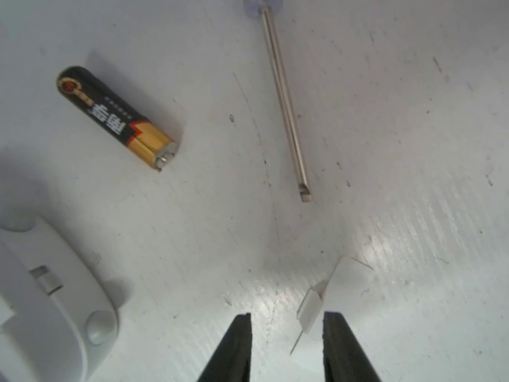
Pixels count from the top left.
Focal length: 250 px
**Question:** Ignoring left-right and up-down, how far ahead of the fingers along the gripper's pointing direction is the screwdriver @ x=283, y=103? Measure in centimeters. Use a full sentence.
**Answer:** The remaining forward travel before the fingers are even with the screwdriver @ x=283, y=103 is 4.1 centimetres.

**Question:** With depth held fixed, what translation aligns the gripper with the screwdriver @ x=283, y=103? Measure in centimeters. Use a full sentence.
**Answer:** The sideways and vertical offset from the gripper's axis to the screwdriver @ x=283, y=103 is 0.4 centimetres right and 6.9 centimetres up.

